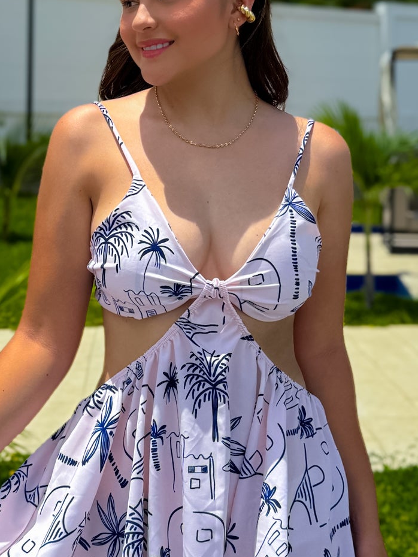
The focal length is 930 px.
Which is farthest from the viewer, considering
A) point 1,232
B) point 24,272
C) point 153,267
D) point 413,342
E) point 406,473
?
point 1,232

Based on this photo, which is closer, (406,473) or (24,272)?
(24,272)

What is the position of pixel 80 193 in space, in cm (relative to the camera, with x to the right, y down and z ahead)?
(-19, -13, 139)

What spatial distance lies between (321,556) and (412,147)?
24.1 feet

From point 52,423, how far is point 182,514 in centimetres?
380

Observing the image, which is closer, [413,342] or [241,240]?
[241,240]

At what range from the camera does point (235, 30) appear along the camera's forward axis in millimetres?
1486

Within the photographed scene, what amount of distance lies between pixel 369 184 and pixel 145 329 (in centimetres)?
688

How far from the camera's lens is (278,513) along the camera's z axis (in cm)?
132

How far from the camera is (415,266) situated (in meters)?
11.2

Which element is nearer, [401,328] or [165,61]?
[165,61]

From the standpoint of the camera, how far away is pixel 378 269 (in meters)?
10.9

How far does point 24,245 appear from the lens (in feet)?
36.3

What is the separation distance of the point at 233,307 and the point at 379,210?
1488 centimetres

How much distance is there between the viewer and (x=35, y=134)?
39.7ft

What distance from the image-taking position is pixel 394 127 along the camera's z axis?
11.9 meters

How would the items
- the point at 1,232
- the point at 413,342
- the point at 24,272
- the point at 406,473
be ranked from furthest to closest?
the point at 1,232
the point at 413,342
the point at 406,473
the point at 24,272

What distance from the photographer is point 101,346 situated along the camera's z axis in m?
6.76

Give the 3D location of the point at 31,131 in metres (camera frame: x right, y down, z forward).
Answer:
(-2.58, -2.14, 13.43)

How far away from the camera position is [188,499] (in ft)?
4.30

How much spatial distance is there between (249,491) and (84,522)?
0.79 ft

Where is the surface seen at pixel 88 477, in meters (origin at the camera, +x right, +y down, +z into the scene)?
(-0.17, 0.28, 1.33)

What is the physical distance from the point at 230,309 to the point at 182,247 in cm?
11
